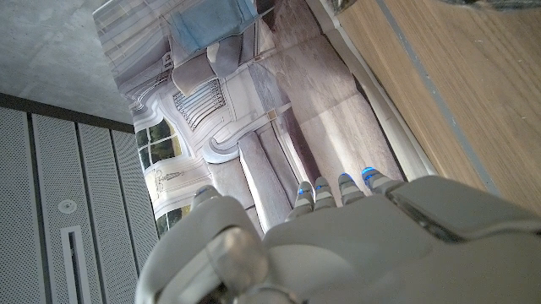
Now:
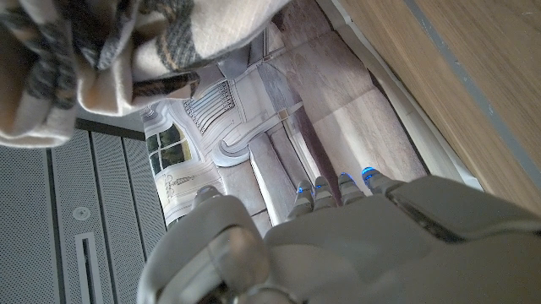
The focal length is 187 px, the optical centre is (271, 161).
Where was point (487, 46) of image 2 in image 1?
[449, 65]
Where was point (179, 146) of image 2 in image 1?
[169, 141]
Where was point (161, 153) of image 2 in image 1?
[151, 148]
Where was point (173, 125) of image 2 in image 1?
[163, 120]
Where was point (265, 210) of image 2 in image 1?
[253, 206]
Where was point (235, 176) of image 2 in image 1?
[224, 172]
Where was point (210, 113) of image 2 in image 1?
[201, 110]
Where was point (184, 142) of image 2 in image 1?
[174, 137]
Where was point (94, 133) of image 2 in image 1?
[81, 125]
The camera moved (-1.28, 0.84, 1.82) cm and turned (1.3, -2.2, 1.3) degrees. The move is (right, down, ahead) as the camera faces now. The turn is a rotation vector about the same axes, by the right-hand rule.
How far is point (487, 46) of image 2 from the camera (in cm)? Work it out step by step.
Match in image 1: (449, 65)
Lens distortion: small, but non-square pixels can throw off triangulation
Depth by eye ≈ 21.4 cm
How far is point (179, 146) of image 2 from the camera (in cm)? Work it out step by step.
Match in image 1: (169, 141)
Lens distortion: small
Corrected for the turn = (169, 141) rotated by (-1.3, 2.2, -1.3) degrees = (178, 148)
Shift in y = 148 - 146 = 2 px, too small to triangulate
Depth by eye ≈ 76.3 cm
